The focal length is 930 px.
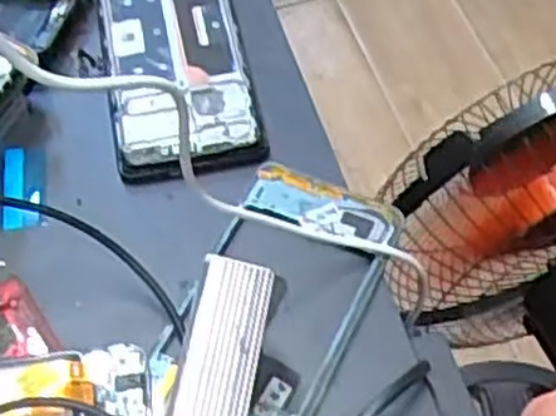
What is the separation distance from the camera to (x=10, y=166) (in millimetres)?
454

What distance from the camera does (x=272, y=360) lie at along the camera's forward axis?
393 mm

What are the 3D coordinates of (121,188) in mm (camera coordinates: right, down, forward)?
(-76, -9, 445)

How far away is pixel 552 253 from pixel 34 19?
0.447m

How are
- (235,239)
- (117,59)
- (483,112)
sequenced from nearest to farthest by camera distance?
(235,239), (117,59), (483,112)

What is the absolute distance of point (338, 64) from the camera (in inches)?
59.43

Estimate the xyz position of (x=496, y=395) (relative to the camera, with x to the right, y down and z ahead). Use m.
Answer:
(0.265, 0.228, 1.145)

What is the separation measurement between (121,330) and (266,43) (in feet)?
0.577

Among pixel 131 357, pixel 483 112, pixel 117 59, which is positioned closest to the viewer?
pixel 131 357

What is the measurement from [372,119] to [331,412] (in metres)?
1.117

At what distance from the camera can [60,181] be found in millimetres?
448

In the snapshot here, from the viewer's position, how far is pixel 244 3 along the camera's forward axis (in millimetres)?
513

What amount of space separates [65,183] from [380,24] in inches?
45.08

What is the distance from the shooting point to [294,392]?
1.263 feet

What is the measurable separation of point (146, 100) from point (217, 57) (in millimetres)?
46

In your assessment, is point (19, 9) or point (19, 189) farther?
point (19, 9)

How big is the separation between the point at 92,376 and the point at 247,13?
227 mm

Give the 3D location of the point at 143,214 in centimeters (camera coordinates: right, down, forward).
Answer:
(-6.3, 0.3, 43.7)

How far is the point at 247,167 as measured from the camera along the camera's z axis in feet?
1.463

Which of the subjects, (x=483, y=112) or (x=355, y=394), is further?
(x=483, y=112)

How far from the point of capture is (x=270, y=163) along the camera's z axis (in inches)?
17.51

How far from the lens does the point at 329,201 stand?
17.00 inches

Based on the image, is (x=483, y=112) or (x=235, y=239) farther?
(x=483, y=112)
